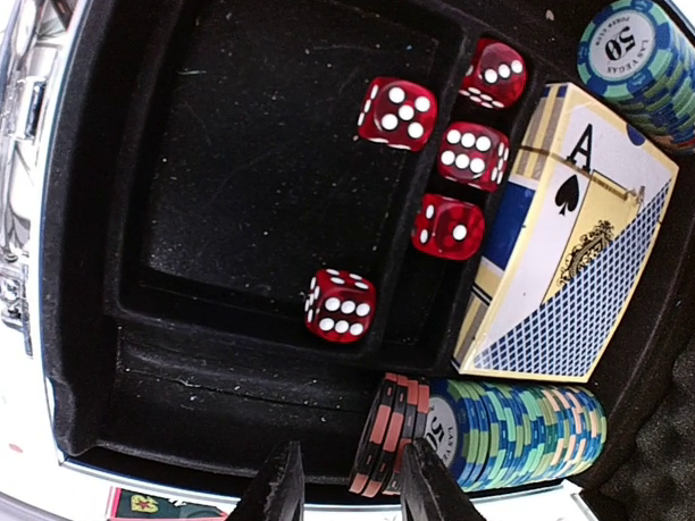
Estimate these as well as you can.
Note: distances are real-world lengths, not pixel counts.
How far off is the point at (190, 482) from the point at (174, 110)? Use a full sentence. The segment joining the point at (174, 110) and the point at (190, 482) has a length of 10.7 cm.
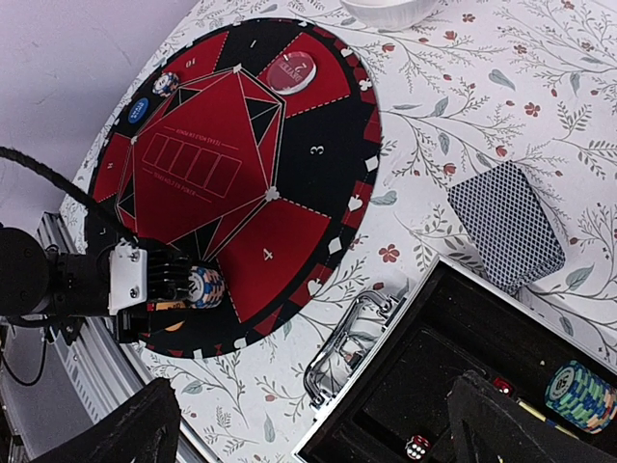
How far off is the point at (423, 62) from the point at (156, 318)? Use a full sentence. The segment joining the point at (156, 318) and the point at (423, 62) has a length of 36.3 cm.
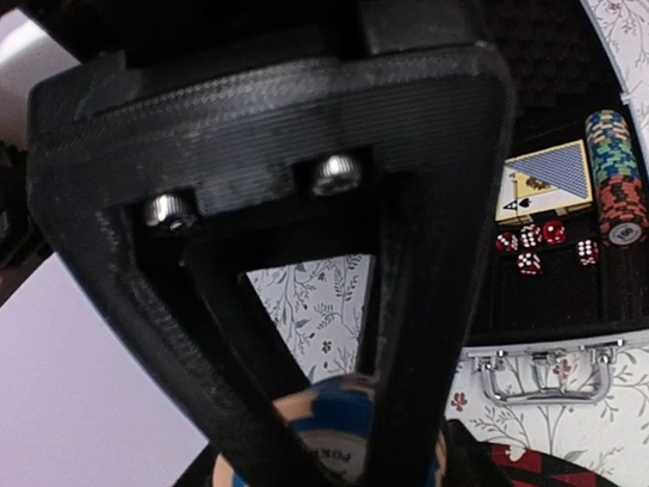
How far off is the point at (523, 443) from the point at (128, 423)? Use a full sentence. The segment joining the point at (128, 423) and the point at (523, 443) has a length of 52.6 cm.
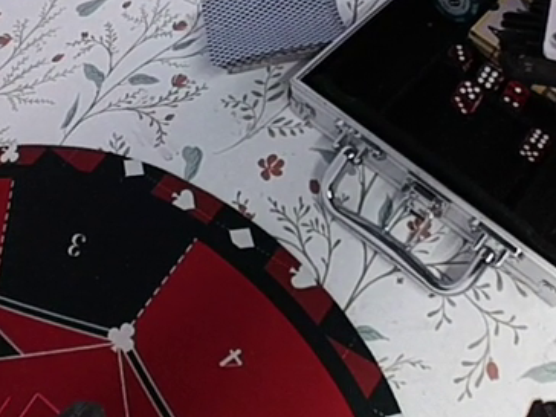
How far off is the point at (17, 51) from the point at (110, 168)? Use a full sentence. The segment joining the point at (110, 168) and the point at (17, 51) has a length of 15.0 cm.
